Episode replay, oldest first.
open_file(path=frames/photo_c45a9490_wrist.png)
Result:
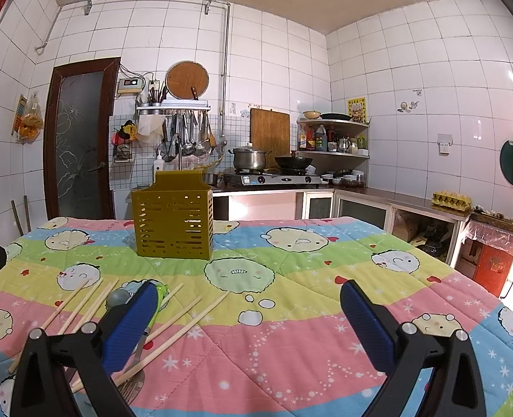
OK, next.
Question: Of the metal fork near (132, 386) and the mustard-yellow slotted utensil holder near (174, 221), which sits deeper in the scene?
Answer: the mustard-yellow slotted utensil holder

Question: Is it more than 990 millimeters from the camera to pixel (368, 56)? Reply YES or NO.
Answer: YES

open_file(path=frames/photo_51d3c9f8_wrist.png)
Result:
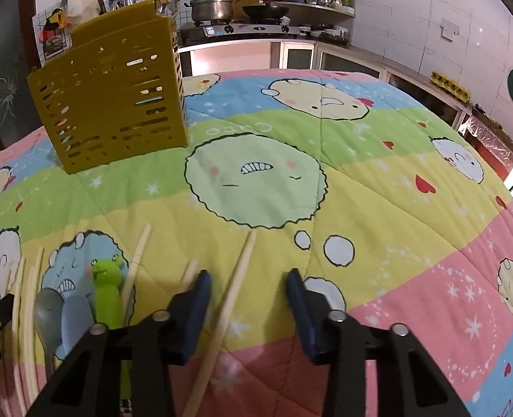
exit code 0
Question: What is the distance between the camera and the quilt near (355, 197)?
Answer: 162 millimeters

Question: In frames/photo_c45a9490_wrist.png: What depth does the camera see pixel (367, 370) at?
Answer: 146 millimeters

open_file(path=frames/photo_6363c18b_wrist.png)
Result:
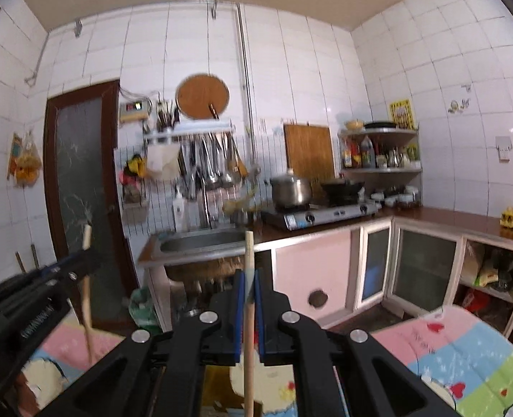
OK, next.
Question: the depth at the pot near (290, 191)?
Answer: 1215 millimeters

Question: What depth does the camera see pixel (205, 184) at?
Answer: 1329 millimeters

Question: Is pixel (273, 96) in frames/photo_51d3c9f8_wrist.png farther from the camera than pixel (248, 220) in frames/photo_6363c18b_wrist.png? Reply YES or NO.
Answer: NO

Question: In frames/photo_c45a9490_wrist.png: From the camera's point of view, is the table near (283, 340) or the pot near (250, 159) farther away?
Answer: the pot

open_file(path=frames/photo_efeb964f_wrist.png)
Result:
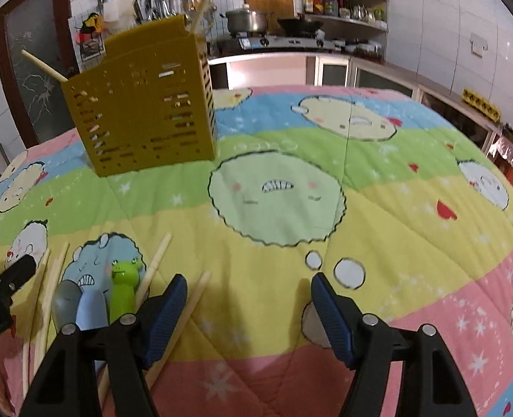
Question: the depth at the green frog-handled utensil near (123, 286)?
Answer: 108 millimeters

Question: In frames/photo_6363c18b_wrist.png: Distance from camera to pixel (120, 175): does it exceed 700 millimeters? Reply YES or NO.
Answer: YES

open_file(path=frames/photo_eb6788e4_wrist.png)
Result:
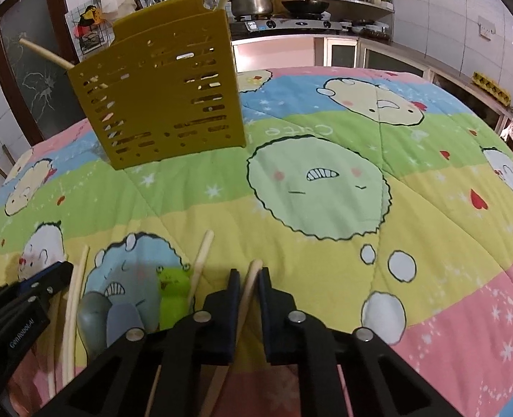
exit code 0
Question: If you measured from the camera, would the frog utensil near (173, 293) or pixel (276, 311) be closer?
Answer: pixel (276, 311)

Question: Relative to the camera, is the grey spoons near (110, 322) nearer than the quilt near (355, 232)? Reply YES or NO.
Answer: YES

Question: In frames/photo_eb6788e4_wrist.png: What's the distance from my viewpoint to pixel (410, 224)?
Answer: 132 millimeters

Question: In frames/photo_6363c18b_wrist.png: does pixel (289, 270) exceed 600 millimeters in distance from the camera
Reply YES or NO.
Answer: YES

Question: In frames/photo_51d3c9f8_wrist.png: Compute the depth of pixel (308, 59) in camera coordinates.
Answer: 1265 millimeters

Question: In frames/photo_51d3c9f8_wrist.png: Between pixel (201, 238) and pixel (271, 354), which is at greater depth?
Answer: pixel (201, 238)

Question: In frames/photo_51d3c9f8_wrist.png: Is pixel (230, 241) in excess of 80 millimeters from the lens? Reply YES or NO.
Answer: YES

